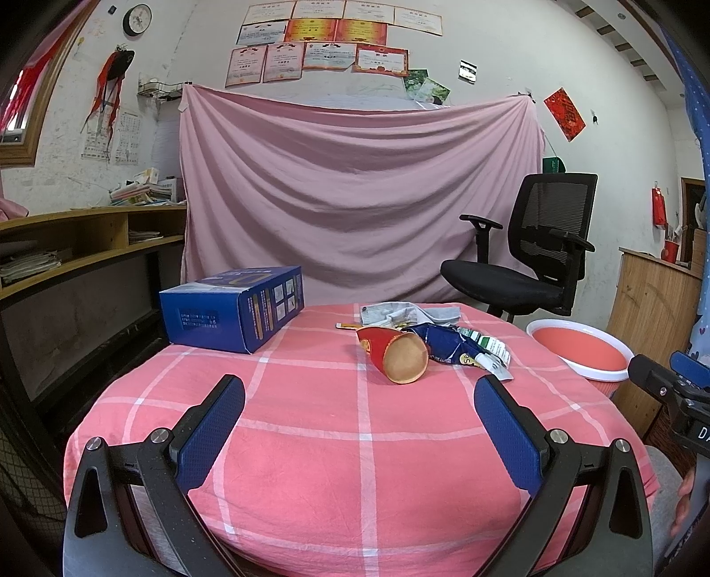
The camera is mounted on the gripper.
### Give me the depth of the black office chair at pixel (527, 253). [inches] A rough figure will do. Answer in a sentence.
The distance from the camera to the black office chair at pixel (527, 253) is 42in.

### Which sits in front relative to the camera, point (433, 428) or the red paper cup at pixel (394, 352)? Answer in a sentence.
Looking at point (433, 428) and the red paper cup at pixel (394, 352), the camera sits closer to point (433, 428).

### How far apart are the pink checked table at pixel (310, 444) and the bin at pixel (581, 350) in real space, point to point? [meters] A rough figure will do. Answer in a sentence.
Taking depth into account, the pink checked table at pixel (310, 444) and the bin at pixel (581, 350) are 0.67m apart.

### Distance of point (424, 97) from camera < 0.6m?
nope

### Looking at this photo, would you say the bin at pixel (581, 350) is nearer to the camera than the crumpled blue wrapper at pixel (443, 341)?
nope

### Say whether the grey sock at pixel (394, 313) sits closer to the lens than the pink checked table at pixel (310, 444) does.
nope

